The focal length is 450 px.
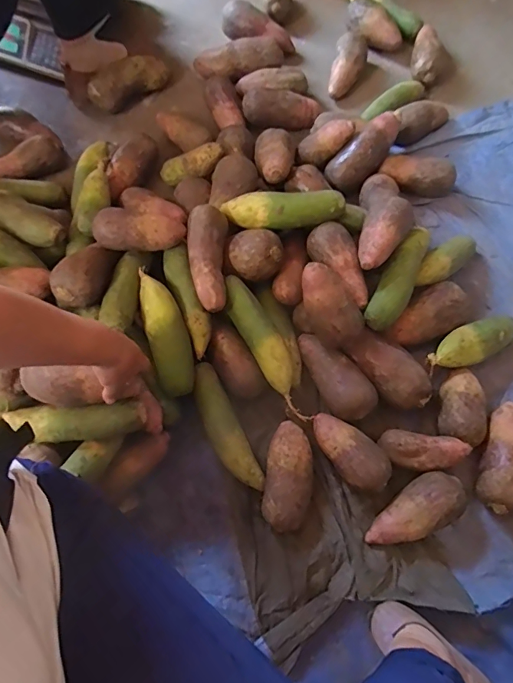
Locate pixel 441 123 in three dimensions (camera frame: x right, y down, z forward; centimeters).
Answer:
(38.9, -45.9, 95.1)

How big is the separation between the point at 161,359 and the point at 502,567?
1.917 ft

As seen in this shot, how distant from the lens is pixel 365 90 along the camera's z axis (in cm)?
103.1

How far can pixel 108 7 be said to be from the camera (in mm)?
858

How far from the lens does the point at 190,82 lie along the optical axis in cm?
101.8

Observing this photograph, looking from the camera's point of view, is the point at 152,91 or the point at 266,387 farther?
the point at 152,91

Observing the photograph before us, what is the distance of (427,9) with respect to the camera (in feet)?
3.65

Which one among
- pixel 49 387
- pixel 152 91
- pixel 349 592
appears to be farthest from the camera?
pixel 152 91

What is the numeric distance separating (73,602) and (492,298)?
0.80 meters

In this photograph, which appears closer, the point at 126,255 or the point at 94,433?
the point at 94,433

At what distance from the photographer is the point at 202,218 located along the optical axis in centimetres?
72.0

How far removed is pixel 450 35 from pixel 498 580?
3.850ft

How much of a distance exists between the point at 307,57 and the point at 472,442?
0.92 metres

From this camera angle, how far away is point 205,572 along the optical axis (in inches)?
26.46

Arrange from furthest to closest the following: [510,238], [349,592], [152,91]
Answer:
[152,91]
[510,238]
[349,592]

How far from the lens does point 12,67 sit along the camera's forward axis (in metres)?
1.02

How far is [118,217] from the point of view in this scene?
69.7 cm

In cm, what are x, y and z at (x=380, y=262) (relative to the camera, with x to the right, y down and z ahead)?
(19.5, -12.5, 71.0)

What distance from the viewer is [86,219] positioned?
29.44 inches

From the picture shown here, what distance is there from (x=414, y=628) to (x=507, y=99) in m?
1.03

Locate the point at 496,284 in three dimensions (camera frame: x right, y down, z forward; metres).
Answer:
(0.441, -0.106, 0.830)

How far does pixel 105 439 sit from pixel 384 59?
101.0cm
